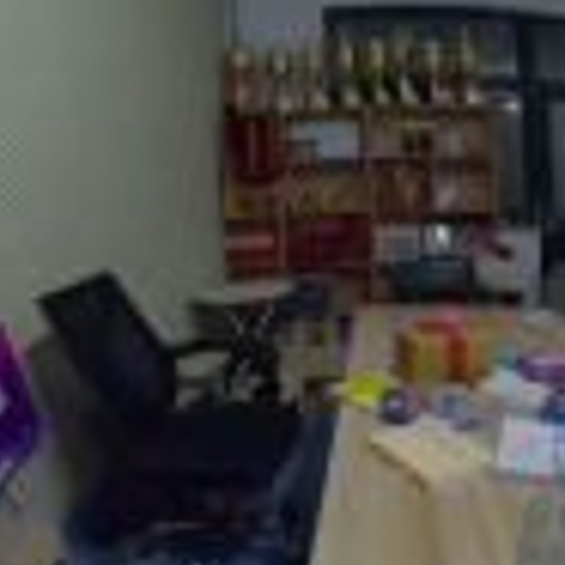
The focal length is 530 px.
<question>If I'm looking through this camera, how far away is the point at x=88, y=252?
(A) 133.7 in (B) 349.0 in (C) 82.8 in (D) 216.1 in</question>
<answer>(C) 82.8 in</answer>
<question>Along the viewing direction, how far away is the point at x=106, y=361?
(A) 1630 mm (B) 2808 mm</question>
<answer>(A) 1630 mm</answer>
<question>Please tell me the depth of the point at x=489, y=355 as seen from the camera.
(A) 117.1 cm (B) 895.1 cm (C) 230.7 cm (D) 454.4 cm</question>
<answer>(A) 117.1 cm</answer>
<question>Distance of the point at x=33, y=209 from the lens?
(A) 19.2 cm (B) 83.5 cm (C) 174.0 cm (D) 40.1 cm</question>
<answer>(C) 174.0 cm</answer>
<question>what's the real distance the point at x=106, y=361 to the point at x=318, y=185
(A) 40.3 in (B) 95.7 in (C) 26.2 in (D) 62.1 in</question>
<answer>(B) 95.7 in</answer>
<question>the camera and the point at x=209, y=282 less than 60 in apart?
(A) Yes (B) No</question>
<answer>(B) No</answer>
